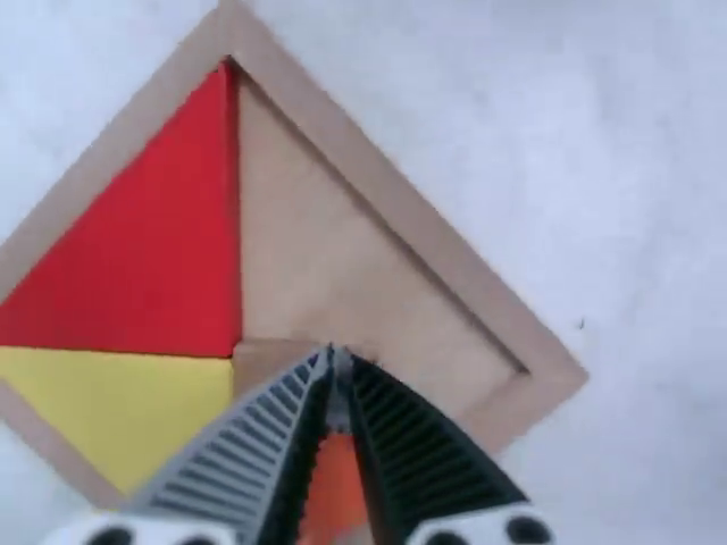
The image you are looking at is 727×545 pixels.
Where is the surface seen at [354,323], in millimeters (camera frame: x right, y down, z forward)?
(-2, 12, 126)

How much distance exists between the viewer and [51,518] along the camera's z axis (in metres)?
0.146

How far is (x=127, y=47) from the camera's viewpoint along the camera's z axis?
0.120 m

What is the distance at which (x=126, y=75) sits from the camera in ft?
0.399

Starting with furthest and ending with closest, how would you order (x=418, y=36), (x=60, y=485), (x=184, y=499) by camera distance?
(x=60, y=485) → (x=418, y=36) → (x=184, y=499)

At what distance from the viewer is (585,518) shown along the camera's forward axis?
0.431ft

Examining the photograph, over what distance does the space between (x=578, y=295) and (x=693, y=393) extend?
1.45 inches

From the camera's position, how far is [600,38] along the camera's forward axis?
0.111 meters

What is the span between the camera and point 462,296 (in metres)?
0.117

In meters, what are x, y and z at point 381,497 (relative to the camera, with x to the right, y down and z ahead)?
(0.003, 0.037, 0.085)

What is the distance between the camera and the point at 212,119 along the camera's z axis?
0.113 meters

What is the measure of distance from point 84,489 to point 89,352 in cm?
3.9

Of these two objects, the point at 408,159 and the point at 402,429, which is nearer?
the point at 402,429

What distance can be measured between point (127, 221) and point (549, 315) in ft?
0.333

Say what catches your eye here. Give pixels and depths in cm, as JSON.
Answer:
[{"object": "square wooden tray", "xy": [386, 193], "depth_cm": 11.3}]

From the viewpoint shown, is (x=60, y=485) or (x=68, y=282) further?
(x=60, y=485)

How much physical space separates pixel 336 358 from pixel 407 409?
0.029 metres

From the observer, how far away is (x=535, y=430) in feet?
0.421
